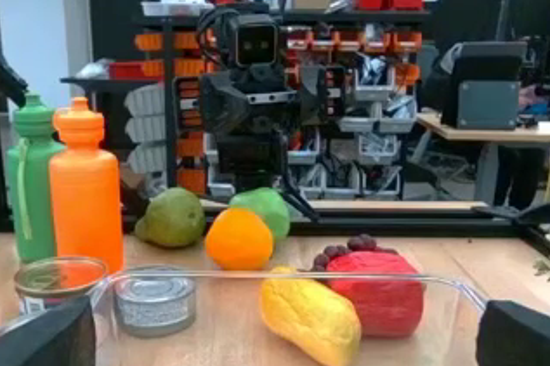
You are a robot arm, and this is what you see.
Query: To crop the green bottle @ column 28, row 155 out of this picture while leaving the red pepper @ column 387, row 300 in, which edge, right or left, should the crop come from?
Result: left
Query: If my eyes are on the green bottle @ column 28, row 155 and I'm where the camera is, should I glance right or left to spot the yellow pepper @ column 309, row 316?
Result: right
